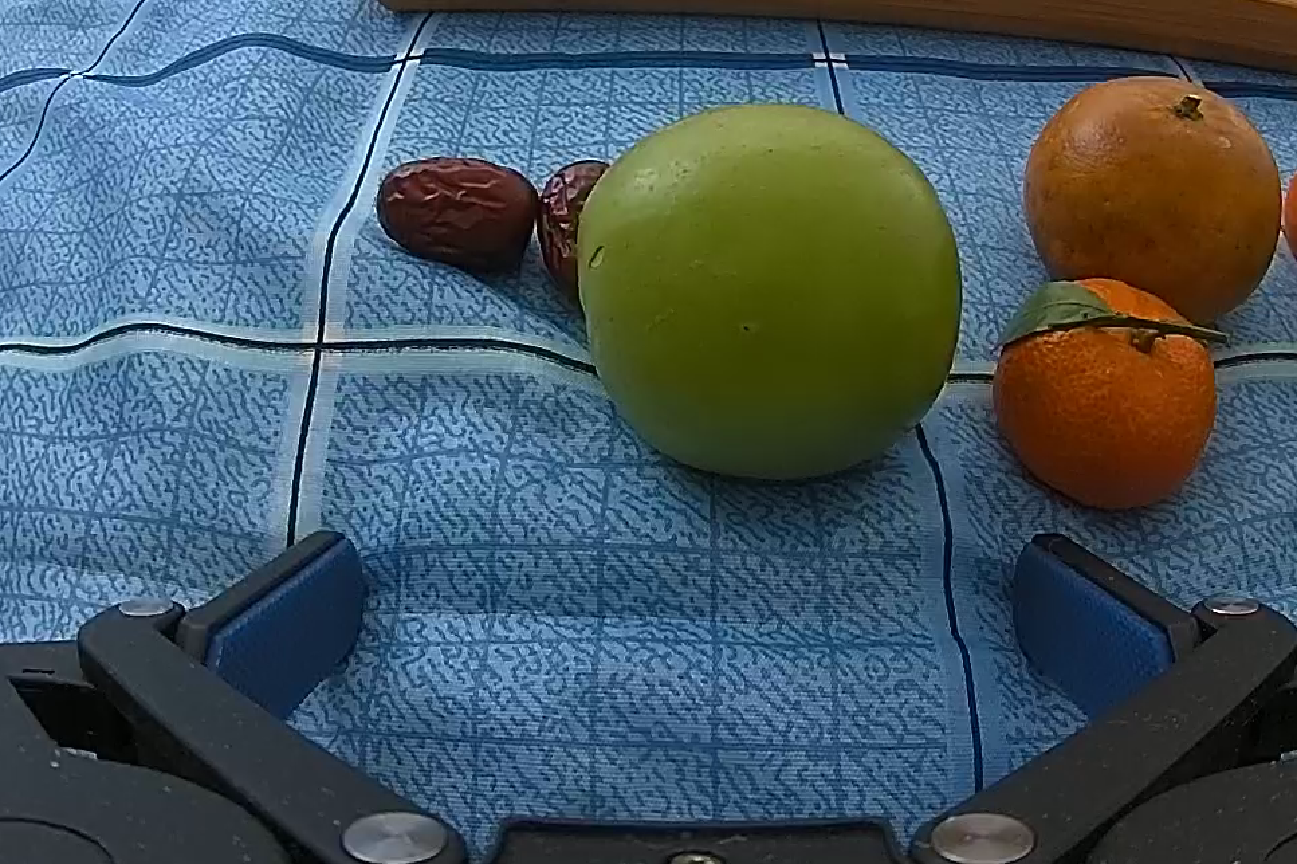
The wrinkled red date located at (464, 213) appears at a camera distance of 7 in.
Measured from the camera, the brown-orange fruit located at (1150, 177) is 7 in away.
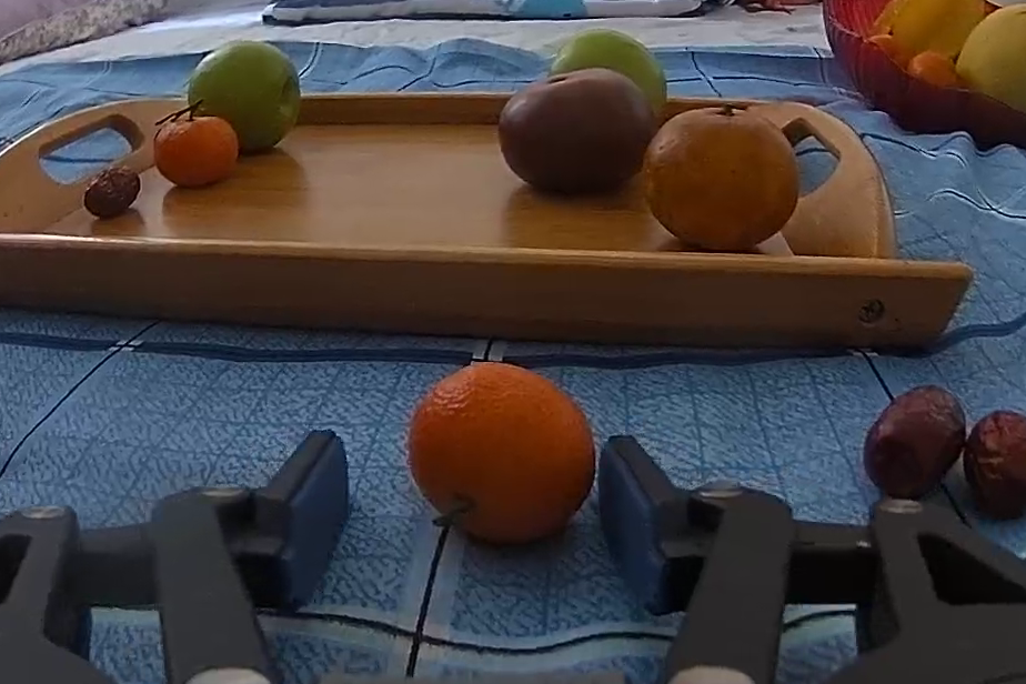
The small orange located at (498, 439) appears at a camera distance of 6 in.
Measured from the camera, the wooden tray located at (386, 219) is 13 in away.
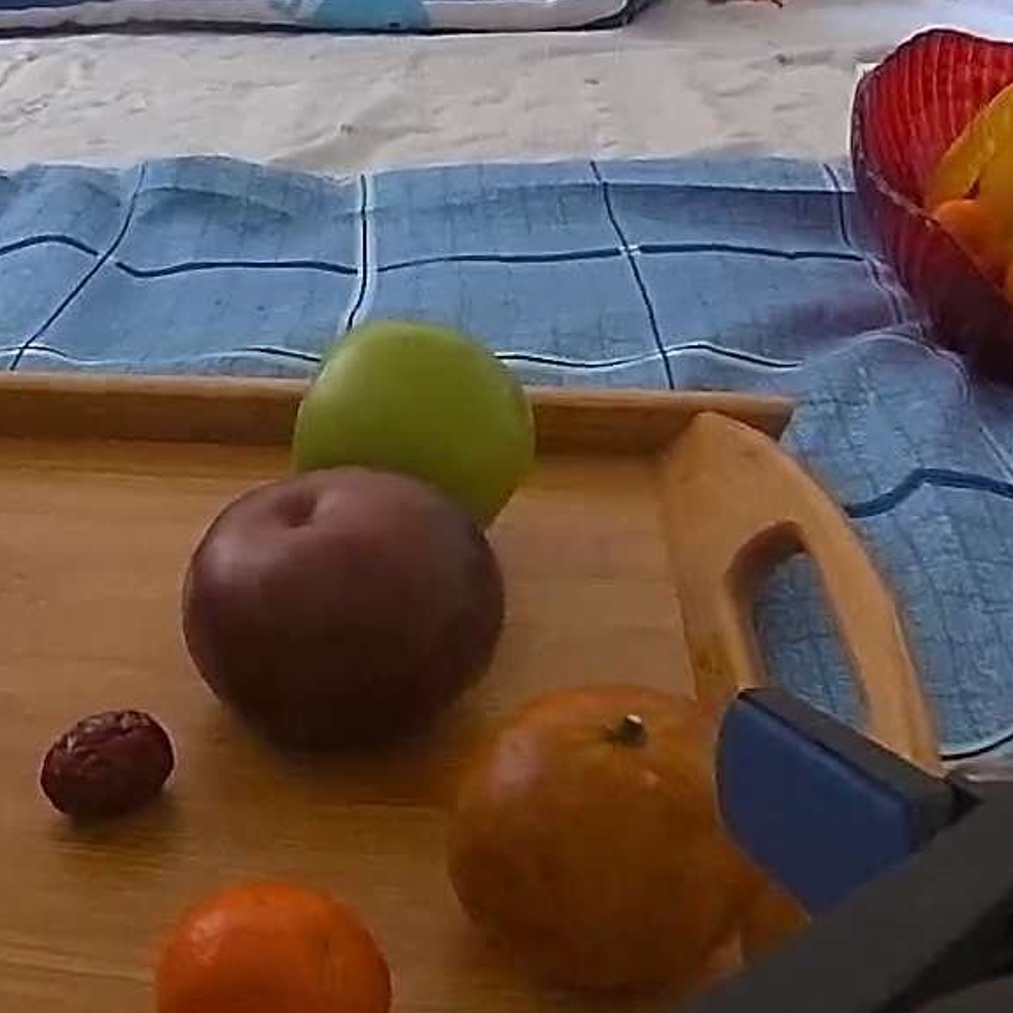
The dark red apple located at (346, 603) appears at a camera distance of 10 in.
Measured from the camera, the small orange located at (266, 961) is 7 in away.
